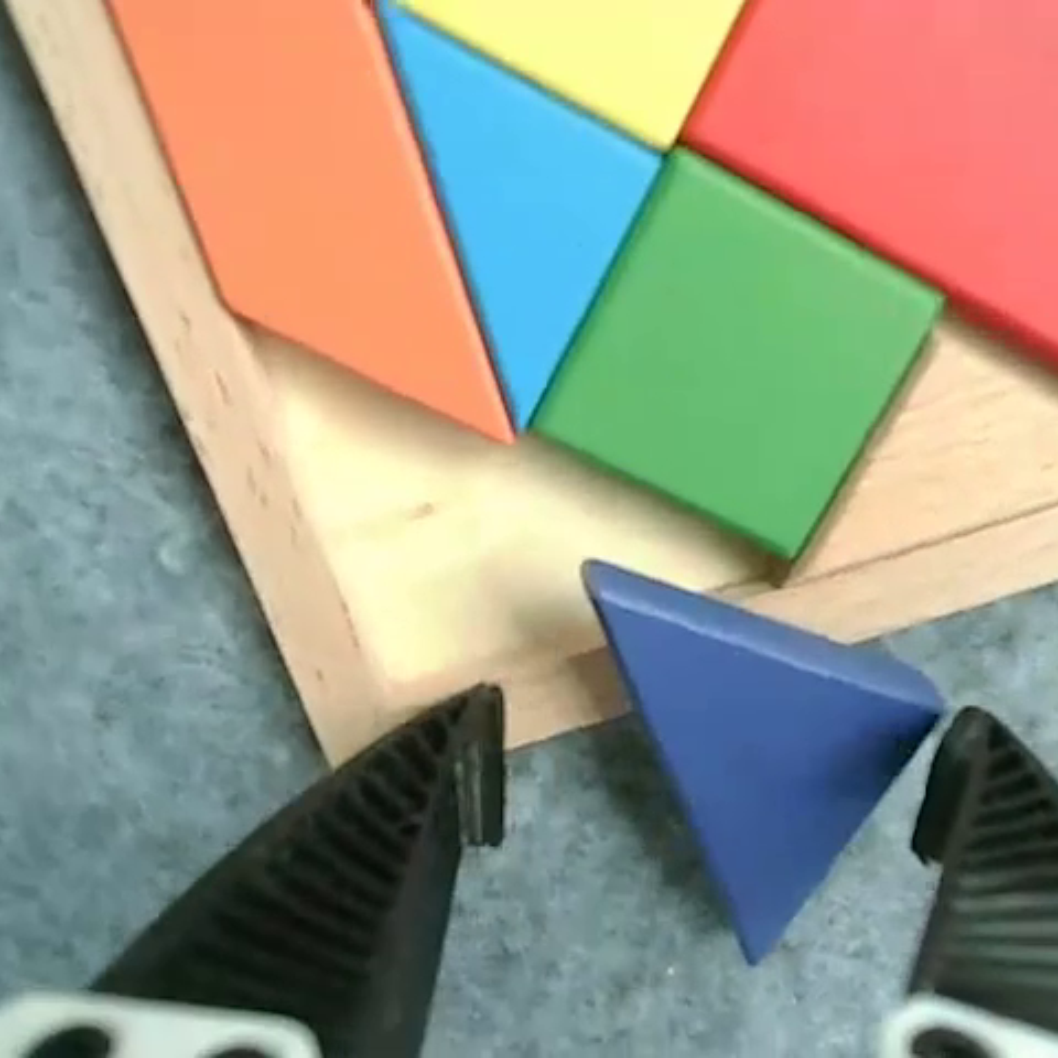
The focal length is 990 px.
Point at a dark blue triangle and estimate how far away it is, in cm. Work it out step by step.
Location: (781, 728)
Endpoints: (663, 767), (901, 661)
Size in pixels = sqrt((901 - 663)^2 + (767 - 661)^2) = 261 px
Actual size: about 3.1 cm
Depth = focal length * actual size / size in pixels = 990 * 3.1 / 261 = 11.8 cm
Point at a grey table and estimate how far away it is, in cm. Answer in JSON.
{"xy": [18, 660], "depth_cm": 12.4}
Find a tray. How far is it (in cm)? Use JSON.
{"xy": [261, 474], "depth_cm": 11.3}
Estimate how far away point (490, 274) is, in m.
0.108
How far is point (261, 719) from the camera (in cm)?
12.8
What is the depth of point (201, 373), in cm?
10.9
